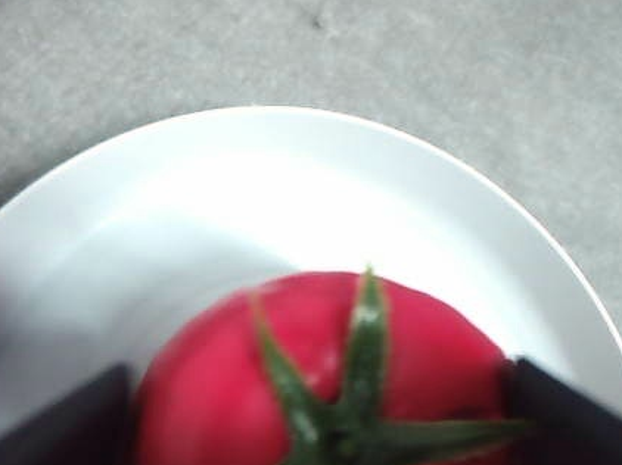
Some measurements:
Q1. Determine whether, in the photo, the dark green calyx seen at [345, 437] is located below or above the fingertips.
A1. Below

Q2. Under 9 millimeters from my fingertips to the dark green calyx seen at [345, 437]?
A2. No

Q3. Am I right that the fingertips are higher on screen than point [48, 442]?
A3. Yes

